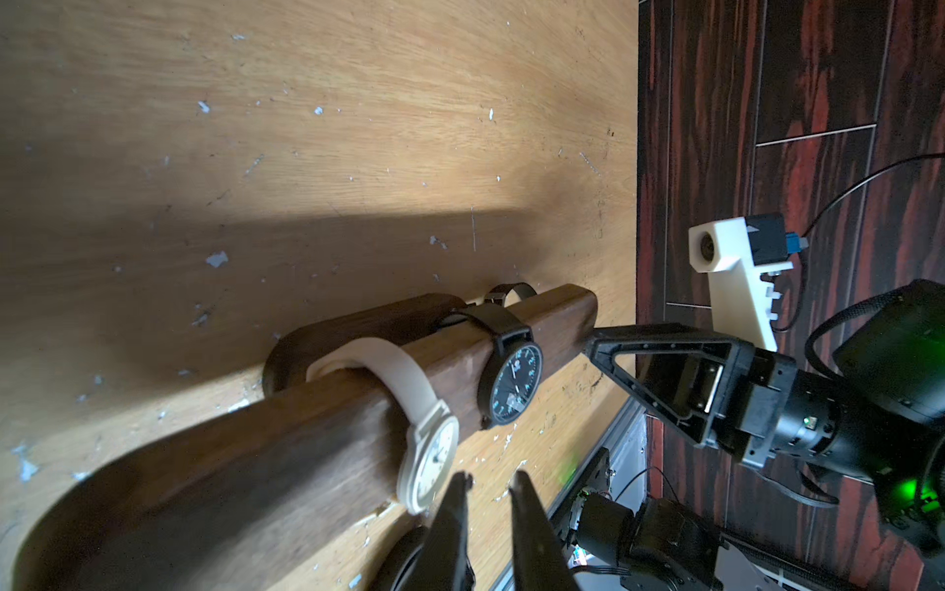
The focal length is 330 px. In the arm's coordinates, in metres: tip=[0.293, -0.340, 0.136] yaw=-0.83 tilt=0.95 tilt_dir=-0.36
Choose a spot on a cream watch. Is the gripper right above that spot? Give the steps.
Cream watch: pixel (428, 460)
Going straight down, the gripper lands at: (420, 453)
Error right in the image ≈ 0.004 m
Error up in the image ≈ -0.004 m
Image right, in the arm's axes = (cos(yaw), sin(yaw)) = (cos(-0.83), sin(-0.83)) = (0.675, -0.738)
Image up, in the arm's axes = (-sin(yaw), cos(yaw)) = (0.738, 0.675)
Move = error right × image right + error up × image up = 0.004 × (0.675, -0.738) + (-0.004) × (0.738, 0.675) = (0.000, -0.006) m
Goal = tip + move = (0.293, -0.340) + (0.000, -0.006) = (0.293, -0.346) m
Length of the move = √(0.000² + (-0.006)²) = 0.006 m
Lined up (within 0.02 m)? 0.006 < 0.02, so yes
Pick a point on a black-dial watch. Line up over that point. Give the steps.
Black-dial watch: pixel (511, 384)
Going straight down, the gripper lands at: (420, 453)
Error right in the image ≈ 0.052 m
Error up in the image ≈ 0.009 m
Image right, in the arm's axes = (cos(yaw), sin(yaw)) = (cos(-0.83), sin(-0.83)) = (0.675, -0.738)
Image up, in the arm's axes = (-sin(yaw), cos(yaw)) = (0.738, 0.675)
Move = error right × image right + error up × image up = 0.052 × (0.675, -0.738) + 0.009 × (0.738, 0.675) = (0.042, -0.032) m
Goal = tip + move = (0.293, -0.340) + (0.042, -0.032) = (0.335, -0.372) m
Length of the move = √(0.042² + (-0.032)²) = 0.053 m
Lined up already (within 0.02 m)? 0.053 ≥ 0.02, so no
